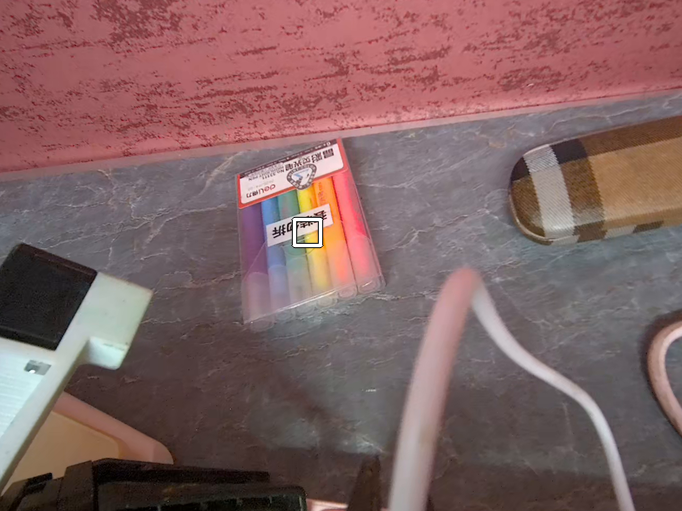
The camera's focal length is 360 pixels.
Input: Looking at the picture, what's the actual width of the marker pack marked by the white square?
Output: around 0.095 m
